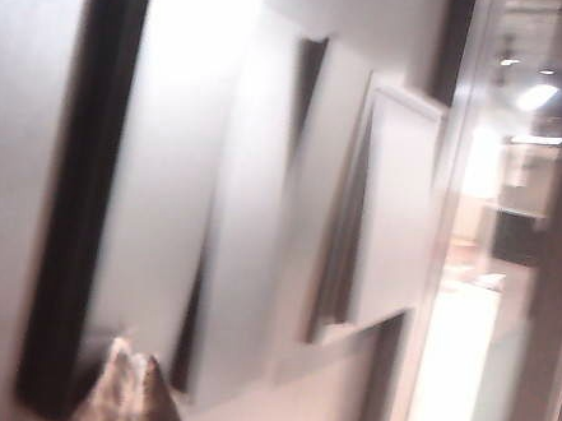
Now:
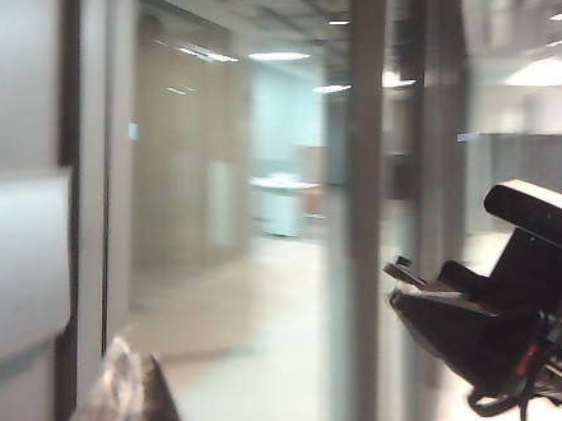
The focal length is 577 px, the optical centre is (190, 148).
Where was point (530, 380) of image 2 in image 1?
out of view
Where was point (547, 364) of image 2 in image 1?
out of view
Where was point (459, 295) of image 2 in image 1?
out of view
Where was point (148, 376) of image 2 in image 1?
on the gripper
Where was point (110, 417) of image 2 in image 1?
on the gripper
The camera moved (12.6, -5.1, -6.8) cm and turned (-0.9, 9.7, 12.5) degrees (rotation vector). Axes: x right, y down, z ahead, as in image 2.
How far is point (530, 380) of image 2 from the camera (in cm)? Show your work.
In image 1: out of view, so can't triangulate
Depth by eye ≈ 33.4 cm
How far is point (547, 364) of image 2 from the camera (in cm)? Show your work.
In image 1: out of view, so can't triangulate
Depth by eye ≈ 33.5 cm
